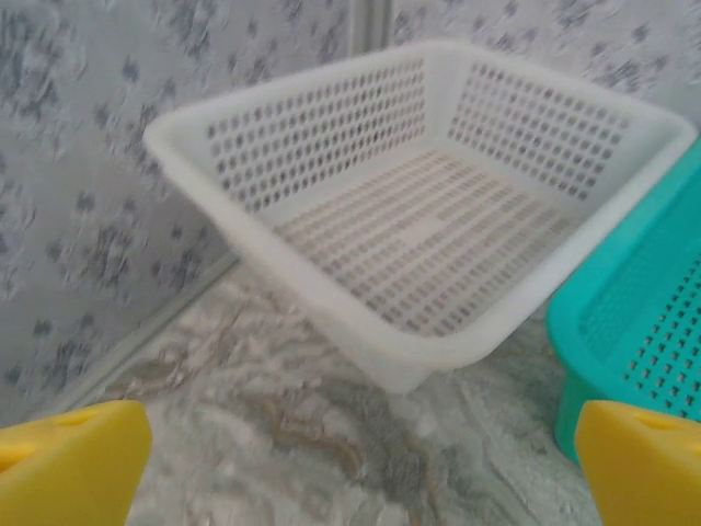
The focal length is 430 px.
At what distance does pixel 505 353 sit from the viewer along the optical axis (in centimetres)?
29.4

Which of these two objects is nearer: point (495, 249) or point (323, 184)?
point (495, 249)

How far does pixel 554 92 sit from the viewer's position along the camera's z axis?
397 millimetres

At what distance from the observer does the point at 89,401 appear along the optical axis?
25.4 centimetres

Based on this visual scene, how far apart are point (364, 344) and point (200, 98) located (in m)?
0.242

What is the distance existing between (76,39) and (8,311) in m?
0.159

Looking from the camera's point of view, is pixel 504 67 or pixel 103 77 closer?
pixel 103 77

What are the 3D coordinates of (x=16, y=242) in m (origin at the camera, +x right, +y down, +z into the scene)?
(-0.191, -0.012, 0.240)

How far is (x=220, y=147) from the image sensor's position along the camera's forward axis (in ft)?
1.056

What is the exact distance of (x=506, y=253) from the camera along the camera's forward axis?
0.362 meters

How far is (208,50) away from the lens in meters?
0.308

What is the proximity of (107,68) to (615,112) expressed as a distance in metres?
0.389

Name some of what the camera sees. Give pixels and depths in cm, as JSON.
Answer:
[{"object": "white basket", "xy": [329, 301], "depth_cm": 18.4}]

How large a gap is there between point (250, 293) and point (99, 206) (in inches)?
4.52

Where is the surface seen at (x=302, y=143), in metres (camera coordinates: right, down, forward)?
(-0.046, -0.105, 0.375)

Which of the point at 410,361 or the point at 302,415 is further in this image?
the point at 302,415

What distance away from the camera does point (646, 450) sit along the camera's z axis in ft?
0.238

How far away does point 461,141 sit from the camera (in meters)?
0.475
